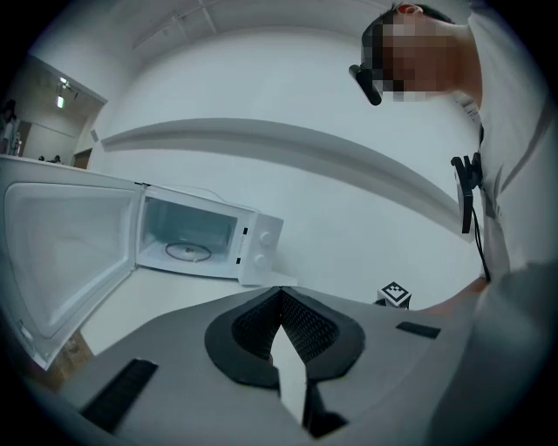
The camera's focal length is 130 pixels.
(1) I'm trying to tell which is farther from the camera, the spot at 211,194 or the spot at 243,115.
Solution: spot at 243,115
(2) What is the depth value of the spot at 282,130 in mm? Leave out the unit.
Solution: 615
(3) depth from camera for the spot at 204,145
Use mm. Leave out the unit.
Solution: 759
